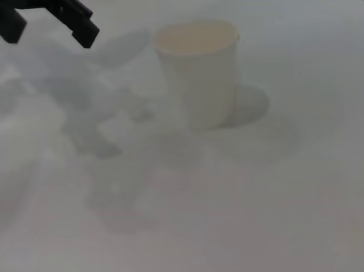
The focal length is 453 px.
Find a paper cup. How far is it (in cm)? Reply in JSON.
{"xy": [198, 70], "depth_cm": 36.2}
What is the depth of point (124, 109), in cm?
45.0
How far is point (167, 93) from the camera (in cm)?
47.0
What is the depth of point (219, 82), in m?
0.378
